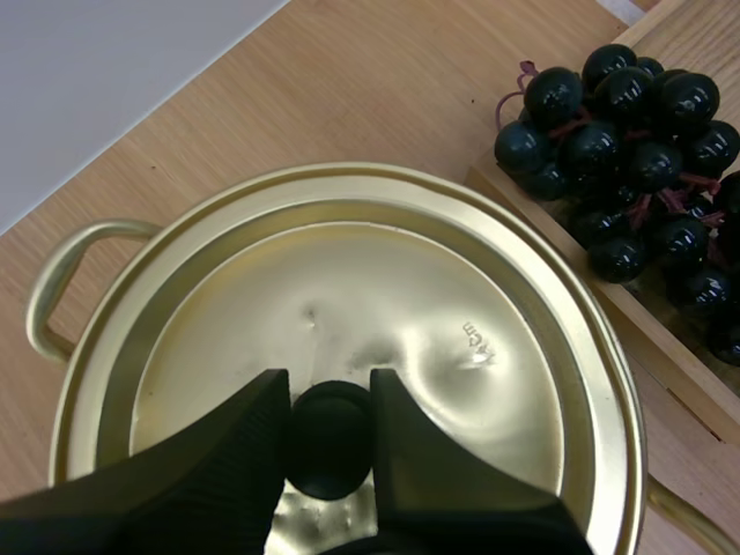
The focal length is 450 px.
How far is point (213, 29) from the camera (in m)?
0.252
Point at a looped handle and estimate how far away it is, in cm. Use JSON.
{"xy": [54, 276], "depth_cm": 13.4}
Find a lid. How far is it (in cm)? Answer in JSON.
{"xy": [335, 271], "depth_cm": 14.4}
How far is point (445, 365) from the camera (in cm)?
13.7
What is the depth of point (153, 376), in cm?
14.2
